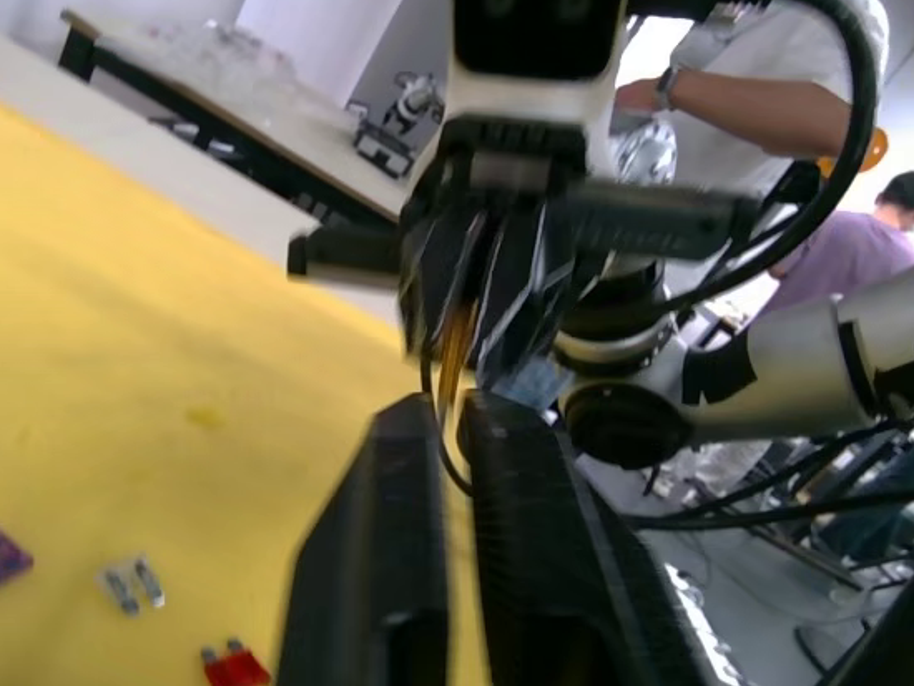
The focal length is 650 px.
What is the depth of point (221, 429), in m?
0.299
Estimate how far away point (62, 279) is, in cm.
33.6
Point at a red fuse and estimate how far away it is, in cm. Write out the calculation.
Location: (231, 675)
Edges: (208, 677), (254, 659)
Size in the image = √((254 − 208)² + (677 − 659)²) = 49 px
True size ≈ 1.5 cm
Distance = focal length × true size / size in the image = 650 × 1.5 / 49 = 19.9 cm
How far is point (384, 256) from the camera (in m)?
0.169
